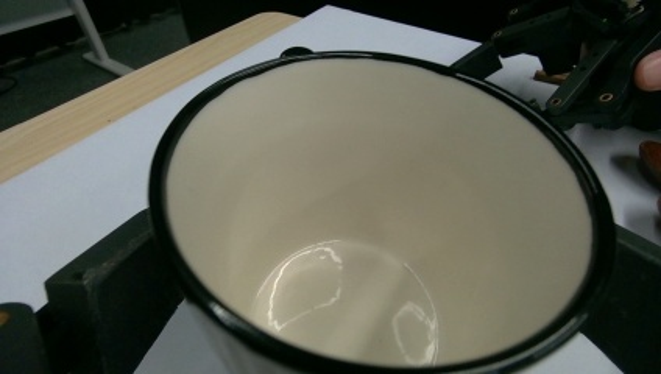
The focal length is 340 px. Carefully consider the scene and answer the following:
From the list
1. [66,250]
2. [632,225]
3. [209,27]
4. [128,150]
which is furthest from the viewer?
[209,27]

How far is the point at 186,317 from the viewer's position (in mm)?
140

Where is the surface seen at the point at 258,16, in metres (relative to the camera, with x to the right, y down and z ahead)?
(-0.091, -0.215, 0.424)

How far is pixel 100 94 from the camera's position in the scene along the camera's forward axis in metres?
0.297

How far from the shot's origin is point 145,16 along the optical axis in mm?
1971

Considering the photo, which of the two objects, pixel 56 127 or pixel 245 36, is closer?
pixel 56 127

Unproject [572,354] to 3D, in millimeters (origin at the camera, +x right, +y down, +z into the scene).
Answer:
(97, 67, 135)

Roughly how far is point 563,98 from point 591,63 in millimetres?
24

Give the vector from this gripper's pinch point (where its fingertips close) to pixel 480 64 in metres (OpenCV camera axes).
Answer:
(0.103, -0.100, 0.139)

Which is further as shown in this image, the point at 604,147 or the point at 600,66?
the point at 604,147

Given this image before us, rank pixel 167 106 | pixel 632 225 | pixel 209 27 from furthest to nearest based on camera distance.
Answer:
pixel 209 27 → pixel 167 106 → pixel 632 225

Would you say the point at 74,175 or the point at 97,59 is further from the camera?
the point at 97,59

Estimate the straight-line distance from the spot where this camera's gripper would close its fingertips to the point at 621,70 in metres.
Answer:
0.162

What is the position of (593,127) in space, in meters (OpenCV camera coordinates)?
(0.193, -0.044, 0.247)

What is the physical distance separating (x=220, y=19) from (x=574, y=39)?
1.111 metres

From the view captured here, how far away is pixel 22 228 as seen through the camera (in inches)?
6.67

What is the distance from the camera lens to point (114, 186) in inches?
7.52

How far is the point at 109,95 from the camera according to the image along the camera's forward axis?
0.295 metres

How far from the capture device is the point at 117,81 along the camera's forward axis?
0.312 meters

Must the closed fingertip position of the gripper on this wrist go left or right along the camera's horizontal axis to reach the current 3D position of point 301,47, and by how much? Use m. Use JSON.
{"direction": "left", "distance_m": 0.037}

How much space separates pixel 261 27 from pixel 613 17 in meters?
0.338

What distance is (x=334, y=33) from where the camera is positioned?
0.350 metres

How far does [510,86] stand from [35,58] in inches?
86.62

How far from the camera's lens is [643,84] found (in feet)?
0.538

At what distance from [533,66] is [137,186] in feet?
1.106

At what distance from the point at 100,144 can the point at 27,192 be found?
1.87 inches

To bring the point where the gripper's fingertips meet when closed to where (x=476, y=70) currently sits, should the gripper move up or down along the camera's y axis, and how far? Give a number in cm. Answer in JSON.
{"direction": "up", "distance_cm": 9.6}
